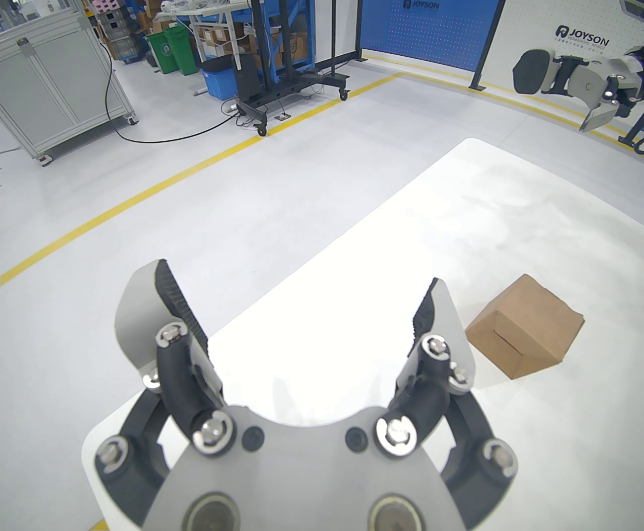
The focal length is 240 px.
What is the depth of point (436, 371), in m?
0.077
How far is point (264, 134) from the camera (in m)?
1.911
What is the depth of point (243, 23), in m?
2.277
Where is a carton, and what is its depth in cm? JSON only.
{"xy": [526, 327], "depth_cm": 25.2}
